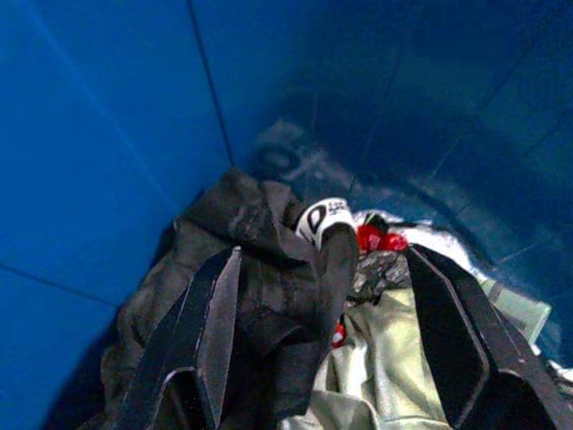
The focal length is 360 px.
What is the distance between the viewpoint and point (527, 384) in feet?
0.21

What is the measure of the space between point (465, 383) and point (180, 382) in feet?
0.19

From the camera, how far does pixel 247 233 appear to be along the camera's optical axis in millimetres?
234

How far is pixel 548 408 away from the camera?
64 mm

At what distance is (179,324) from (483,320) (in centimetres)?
6.4

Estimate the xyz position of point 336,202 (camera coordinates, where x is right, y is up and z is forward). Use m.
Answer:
(0.039, 0.007, 0.283)

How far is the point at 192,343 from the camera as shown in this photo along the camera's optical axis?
0.238 ft

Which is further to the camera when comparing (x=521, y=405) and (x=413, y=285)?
(x=413, y=285)

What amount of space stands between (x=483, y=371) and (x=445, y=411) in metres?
0.02

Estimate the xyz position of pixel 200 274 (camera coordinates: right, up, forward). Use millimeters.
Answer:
(-22, -16, 94)

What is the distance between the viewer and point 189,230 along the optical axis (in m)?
0.24

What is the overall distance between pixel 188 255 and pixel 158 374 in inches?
6.62

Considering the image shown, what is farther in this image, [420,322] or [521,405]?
[420,322]

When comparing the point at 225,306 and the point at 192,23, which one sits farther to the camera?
the point at 192,23

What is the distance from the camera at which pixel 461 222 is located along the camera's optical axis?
284 mm

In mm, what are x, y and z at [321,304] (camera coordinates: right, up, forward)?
(23, -58, 229)

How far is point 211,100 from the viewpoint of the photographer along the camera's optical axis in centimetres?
20.3

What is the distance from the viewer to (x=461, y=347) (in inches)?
3.06

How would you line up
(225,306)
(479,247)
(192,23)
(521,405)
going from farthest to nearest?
(479,247)
(192,23)
(225,306)
(521,405)

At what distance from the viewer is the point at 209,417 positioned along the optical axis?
0.07m

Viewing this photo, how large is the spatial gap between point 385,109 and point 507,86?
0.06 meters

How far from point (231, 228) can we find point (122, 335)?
0.291 feet

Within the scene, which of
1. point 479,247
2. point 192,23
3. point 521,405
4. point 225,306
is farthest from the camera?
point 479,247
